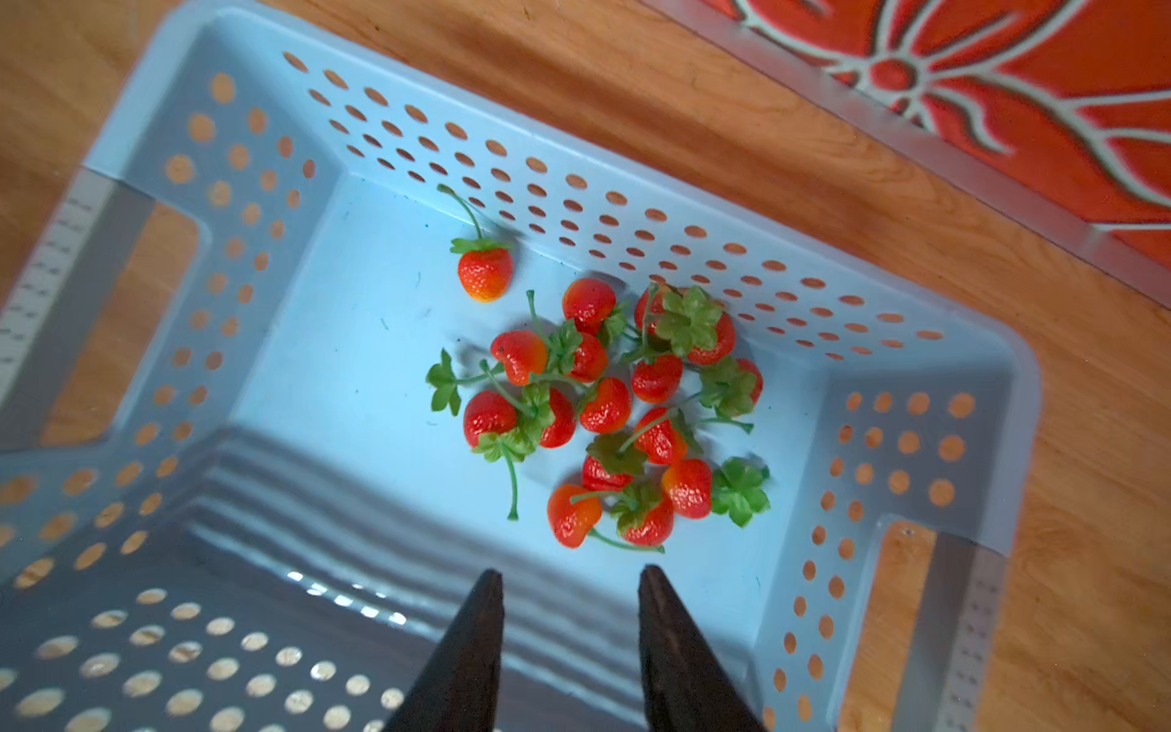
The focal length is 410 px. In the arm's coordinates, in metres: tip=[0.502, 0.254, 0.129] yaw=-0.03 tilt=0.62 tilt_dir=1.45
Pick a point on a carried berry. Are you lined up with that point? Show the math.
Carried berry: pixel (575, 520)
Spot straight below the gripper: (564, 512)
Offset right in the picture ≈ 0.005 m
Offset up in the picture ≈ -0.003 m
Picture right, in the arm's axes = (cos(yaw), sin(yaw)) = (cos(-0.03), sin(-0.03)) = (1.000, -0.030)
Picture up, in the arm's axes = (-sin(yaw), cos(yaw)) = (0.030, 1.000)
Move = offset right × picture right + offset up × picture up = 0.005 × (1.000, -0.030) + (-0.003) × (0.030, 1.000) = (0.005, -0.003) m
New position = tip + move = (0.502, 0.254) + (0.005, -0.003) = (0.507, 0.251) m
Length of the move = √(0.005² + (-0.003)²) = 0.006 m
Lined up (within 0.02 m)? 0.006 < 0.02, so yes
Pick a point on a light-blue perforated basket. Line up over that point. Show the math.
Light-blue perforated basket: pixel (258, 606)
Spot straight below the gripper: (564, 512)
Offset right in the picture ≈ -0.133 m
Offset up in the picture ≈ -0.037 m
Picture right, in the arm's axes = (cos(yaw), sin(yaw)) = (cos(-0.03), sin(-0.03)) = (1.000, -0.030)
Picture up, in the arm's axes = (-sin(yaw), cos(yaw)) = (0.030, 1.000)
Move = offset right × picture right + offset up × picture up = -0.133 × (1.000, -0.030) + (-0.037) × (0.030, 1.000) = (-0.134, -0.033) m
New position = tip + move = (0.502, 0.254) + (-0.134, -0.033) = (0.368, 0.221) m
Length of the move = √((-0.134)² + (-0.033)²) = 0.138 m
Lined up before the move (within 0.02 m)? 0.138 ≥ 0.02, so no
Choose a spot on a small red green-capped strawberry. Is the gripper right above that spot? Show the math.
Small red green-capped strawberry: pixel (518, 346)
Spot straight below the gripper: (564, 512)
Offset right in the picture ≈ -0.022 m
Offset up in the picture ≈ 0.069 m
Picture right, in the arm's axes = (cos(yaw), sin(yaw)) = (cos(-0.03), sin(-0.03)) = (1.000, -0.030)
Picture up, in the arm's axes = (-sin(yaw), cos(yaw)) = (0.030, 1.000)
Move = offset right × picture right + offset up × picture up = -0.022 × (1.000, -0.030) + 0.069 × (0.030, 1.000) = (-0.020, 0.070) m
New position = tip + move = (0.502, 0.254) + (-0.020, 0.070) = (0.482, 0.324) m
Length of the move = √((-0.020)² + 0.070²) = 0.073 m
Lined up (within 0.02 m)? 0.073 ≥ 0.02, so no
